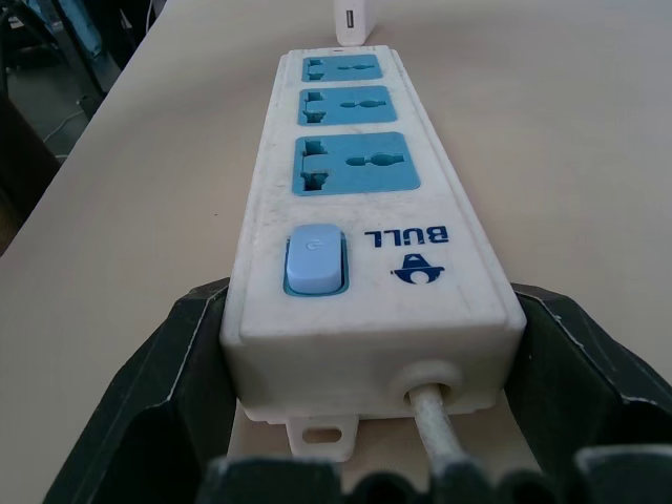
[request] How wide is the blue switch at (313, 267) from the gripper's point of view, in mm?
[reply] I'd estimate 11 millimetres.
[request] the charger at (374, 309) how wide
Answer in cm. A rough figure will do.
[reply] My estimate is 6 centimetres.
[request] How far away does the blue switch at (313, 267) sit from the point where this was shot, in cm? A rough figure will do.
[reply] It's 8 centimetres away.
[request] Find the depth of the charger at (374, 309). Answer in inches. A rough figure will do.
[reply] 3 inches or so.
